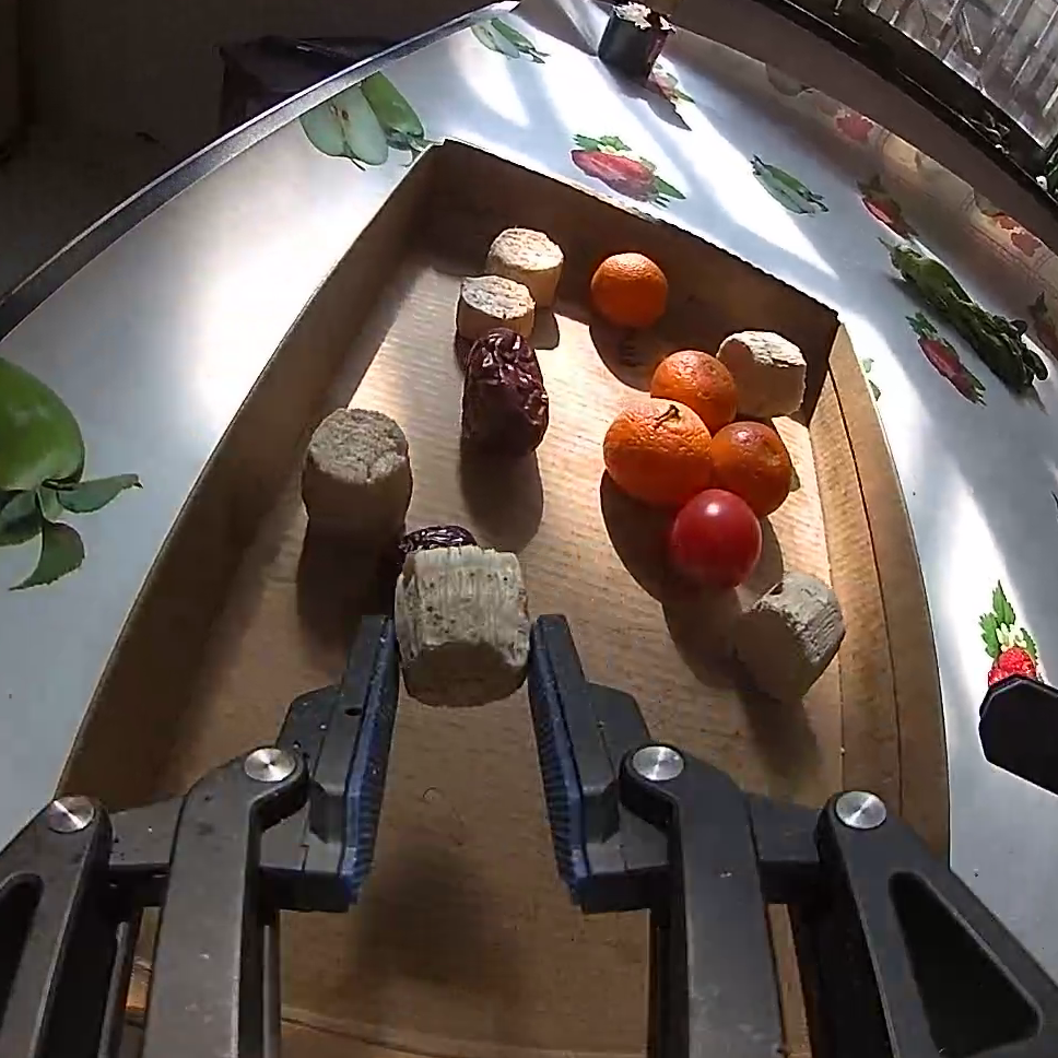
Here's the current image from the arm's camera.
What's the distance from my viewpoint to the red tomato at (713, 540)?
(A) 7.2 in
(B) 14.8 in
A
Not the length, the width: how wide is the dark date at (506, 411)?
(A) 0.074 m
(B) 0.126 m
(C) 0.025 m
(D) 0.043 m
C
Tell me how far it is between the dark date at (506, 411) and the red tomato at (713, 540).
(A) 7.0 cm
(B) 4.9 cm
A
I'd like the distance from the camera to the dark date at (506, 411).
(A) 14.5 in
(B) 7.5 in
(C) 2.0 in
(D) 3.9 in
B
